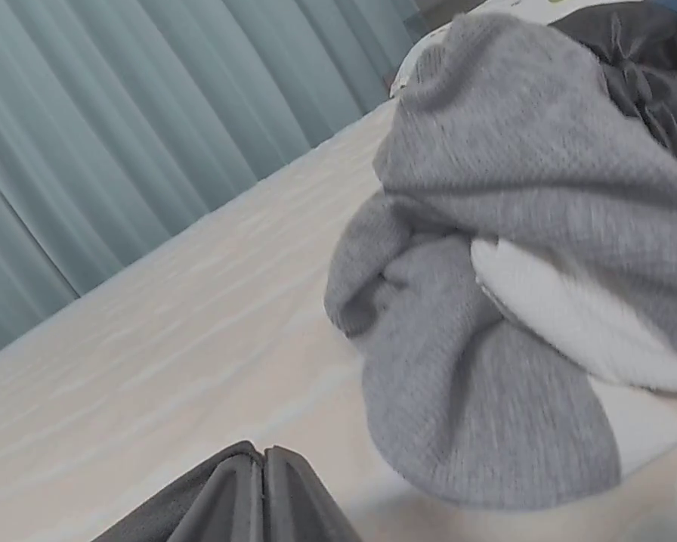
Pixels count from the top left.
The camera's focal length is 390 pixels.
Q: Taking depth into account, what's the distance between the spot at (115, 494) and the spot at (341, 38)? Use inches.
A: 56.2 in.
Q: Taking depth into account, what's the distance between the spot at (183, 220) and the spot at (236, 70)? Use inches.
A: 21.3 in.
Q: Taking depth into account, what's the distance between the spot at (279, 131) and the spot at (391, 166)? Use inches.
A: 45.6 in.
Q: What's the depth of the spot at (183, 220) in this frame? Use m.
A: 1.256 m.
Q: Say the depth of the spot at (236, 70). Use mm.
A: 1167 mm.
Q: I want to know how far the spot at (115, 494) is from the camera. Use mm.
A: 198 mm.
